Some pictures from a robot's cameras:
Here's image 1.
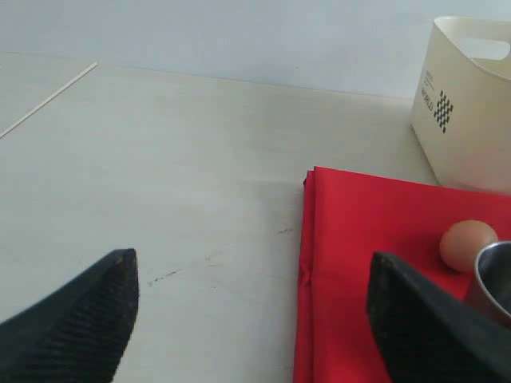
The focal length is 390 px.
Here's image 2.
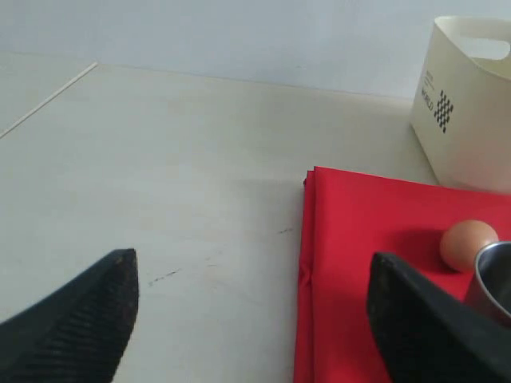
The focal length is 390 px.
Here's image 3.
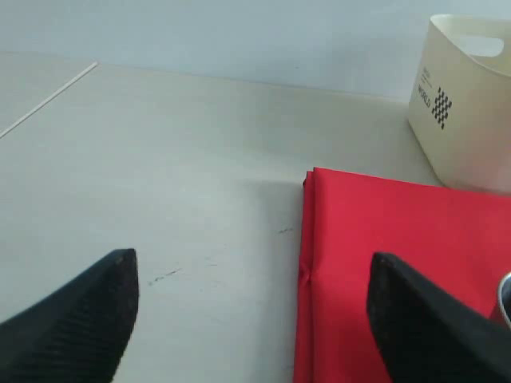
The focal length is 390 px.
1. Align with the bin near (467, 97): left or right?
Right, as far as I can tell.
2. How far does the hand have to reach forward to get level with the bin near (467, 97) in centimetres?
29.6 cm.
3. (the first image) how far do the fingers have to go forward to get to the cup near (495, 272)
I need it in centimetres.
11.9 cm or so.
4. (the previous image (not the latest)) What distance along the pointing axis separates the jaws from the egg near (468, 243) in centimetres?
Around 17.6 cm forward.
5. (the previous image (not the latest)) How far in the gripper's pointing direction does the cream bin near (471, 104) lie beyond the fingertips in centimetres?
It's 28.6 cm.
